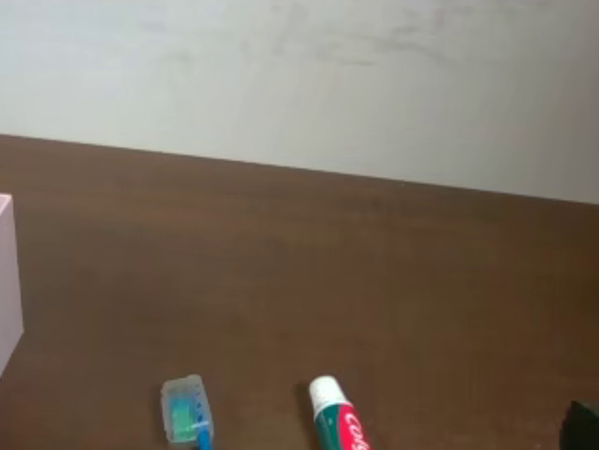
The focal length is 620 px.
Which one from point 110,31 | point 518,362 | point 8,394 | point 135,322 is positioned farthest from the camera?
point 110,31

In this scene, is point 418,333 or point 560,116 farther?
point 560,116

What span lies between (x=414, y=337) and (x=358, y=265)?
8.7cm

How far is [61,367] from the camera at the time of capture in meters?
0.33

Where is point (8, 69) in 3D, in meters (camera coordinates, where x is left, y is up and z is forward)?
(0.284, 0.152, 0.565)

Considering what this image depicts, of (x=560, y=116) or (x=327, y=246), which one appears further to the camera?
(x=560, y=116)

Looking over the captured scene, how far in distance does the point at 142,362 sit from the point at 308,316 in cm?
12.0

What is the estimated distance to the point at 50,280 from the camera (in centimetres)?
40.2

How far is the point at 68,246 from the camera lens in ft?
1.46

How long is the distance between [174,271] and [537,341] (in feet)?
0.83

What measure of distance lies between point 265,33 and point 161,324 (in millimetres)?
304

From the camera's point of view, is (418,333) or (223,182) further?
(223,182)

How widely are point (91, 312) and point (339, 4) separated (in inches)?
13.73

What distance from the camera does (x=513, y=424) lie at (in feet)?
1.19

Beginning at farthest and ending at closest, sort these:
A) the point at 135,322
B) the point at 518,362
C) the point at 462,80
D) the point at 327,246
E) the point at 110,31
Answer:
the point at 462,80
the point at 110,31
the point at 327,246
the point at 518,362
the point at 135,322

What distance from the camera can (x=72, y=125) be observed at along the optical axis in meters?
0.60

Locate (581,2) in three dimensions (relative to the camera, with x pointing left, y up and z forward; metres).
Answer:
(-0.240, 0.192, 0.563)

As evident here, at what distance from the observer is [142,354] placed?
357mm

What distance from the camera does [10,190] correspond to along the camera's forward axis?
50.1cm

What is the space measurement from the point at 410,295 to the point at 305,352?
11.3 centimetres

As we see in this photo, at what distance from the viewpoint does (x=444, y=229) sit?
1.853 feet

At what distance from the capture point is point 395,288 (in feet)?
1.54

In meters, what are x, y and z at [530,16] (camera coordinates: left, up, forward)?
(-0.200, 0.184, 0.567)
